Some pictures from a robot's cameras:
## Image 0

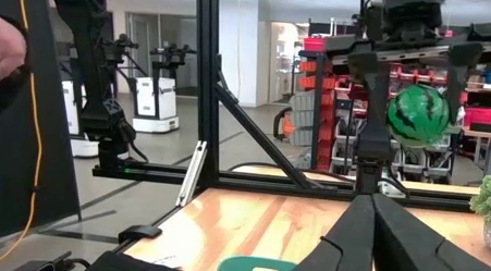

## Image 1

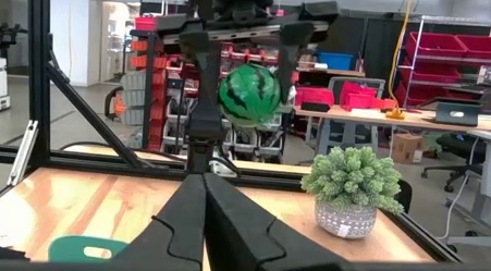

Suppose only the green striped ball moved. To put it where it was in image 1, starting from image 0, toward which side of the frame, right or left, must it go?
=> left
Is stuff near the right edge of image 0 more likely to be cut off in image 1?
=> no
